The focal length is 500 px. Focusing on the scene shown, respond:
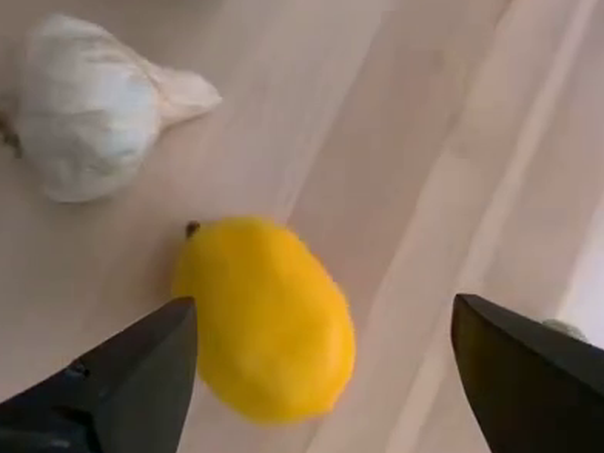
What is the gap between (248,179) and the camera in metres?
0.18

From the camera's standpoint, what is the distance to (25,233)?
5.98 inches

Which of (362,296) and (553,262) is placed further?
(553,262)

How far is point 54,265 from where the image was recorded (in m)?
0.15

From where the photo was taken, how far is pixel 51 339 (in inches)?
6.07

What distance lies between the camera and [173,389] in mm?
89

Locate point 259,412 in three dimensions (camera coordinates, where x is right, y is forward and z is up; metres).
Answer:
(-0.013, 0.145, -0.054)

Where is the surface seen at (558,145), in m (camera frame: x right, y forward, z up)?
(0.120, 0.243, 0.038)

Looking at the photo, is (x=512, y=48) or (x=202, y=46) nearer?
(x=202, y=46)

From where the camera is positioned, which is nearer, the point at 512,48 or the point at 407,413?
the point at 407,413

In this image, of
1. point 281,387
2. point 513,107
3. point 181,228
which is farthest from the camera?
point 513,107

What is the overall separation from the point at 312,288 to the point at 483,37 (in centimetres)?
15.0

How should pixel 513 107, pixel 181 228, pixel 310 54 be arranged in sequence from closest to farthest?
1. pixel 181 228
2. pixel 310 54
3. pixel 513 107

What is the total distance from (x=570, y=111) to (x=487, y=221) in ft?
0.24

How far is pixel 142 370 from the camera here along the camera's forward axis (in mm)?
75

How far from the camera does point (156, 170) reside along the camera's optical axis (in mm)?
169

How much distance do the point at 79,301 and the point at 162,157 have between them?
0.06 m

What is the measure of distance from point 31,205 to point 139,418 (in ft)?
0.35

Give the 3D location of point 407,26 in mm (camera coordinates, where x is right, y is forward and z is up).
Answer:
(43, 210, 82)

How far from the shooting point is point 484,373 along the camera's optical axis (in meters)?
0.09

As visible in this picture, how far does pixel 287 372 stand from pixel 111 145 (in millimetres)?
76

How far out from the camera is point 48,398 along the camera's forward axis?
0.206ft

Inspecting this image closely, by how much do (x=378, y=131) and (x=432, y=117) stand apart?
2.7 cm
